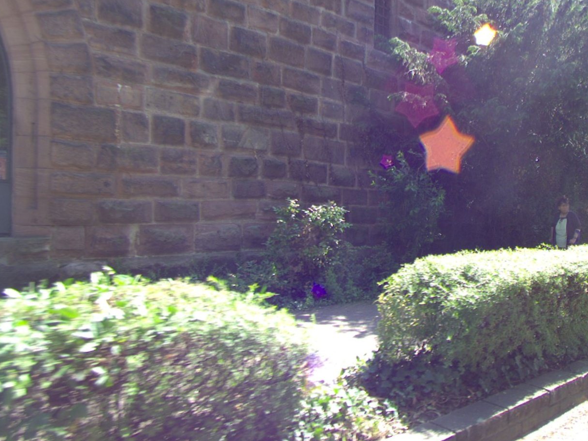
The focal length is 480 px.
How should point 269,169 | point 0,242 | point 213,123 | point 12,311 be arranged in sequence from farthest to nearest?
point 269,169
point 213,123
point 0,242
point 12,311

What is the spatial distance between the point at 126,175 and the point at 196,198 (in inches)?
44.7

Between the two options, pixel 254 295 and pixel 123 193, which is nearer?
pixel 254 295

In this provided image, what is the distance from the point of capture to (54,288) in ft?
23.1

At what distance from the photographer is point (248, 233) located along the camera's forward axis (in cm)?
869

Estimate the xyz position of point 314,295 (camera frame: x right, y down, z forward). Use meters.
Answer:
(0.34, 1.13, 7.46)

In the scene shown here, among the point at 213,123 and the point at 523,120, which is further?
the point at 523,120

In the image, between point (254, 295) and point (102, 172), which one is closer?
point (254, 295)

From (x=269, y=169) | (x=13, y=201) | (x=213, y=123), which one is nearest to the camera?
(x=13, y=201)

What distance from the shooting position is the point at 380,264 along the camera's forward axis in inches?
347

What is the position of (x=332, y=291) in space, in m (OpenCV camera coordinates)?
(0.60, 1.05, 7.27)

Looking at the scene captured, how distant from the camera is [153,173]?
7734 mm

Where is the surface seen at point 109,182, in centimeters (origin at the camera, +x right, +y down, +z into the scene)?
(-265, -53, 734)

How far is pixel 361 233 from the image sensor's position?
33.4 feet

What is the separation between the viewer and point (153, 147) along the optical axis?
7.71m

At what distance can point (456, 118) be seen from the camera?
344 inches

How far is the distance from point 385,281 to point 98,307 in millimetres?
4519

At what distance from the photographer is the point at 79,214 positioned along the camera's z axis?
712cm

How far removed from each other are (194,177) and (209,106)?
3.92 feet

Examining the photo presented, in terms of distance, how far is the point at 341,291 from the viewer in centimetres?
746

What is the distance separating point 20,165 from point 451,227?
30.3 ft

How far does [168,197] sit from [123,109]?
4.60 feet

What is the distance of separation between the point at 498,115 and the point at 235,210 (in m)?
4.96
